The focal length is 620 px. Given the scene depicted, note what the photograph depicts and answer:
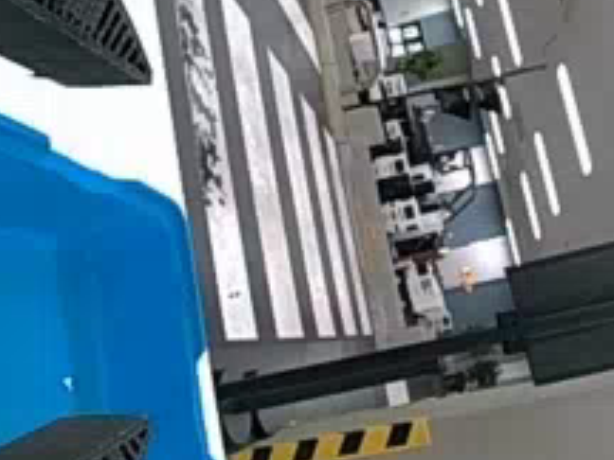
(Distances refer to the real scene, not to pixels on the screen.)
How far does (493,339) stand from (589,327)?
0.27 metres

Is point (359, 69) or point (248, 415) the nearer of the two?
point (248, 415)

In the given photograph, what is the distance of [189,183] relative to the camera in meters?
2.72

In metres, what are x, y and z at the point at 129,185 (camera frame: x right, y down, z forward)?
(-0.122, -0.030, 0.446)

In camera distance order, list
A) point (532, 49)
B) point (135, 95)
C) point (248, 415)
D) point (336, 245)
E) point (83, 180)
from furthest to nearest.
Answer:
point (532, 49), point (336, 245), point (248, 415), point (135, 95), point (83, 180)

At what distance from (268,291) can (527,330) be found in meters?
2.06

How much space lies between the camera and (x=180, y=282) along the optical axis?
0.49m

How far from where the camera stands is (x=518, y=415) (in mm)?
2226

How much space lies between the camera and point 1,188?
1.203ft

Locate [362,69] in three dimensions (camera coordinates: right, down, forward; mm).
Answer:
(677, -1922, 7415)

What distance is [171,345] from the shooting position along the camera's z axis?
0.47 m

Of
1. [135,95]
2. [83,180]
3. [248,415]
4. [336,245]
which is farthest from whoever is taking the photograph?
[336,245]

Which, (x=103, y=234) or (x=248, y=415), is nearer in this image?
(x=103, y=234)

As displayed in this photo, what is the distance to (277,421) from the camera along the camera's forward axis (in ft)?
10.17

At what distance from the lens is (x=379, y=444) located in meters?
2.35

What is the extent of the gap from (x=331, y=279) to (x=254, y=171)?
1.70 meters

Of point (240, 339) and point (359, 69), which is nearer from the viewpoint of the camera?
point (240, 339)

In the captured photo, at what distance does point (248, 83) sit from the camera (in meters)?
4.00

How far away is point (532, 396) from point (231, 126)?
82.91 inches

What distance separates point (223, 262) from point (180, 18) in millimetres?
1198

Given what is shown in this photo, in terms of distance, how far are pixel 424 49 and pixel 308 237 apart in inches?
150.73

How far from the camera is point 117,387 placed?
1.529 ft

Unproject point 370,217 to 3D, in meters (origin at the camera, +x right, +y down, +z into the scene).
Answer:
(0.809, -0.157, 7.665)
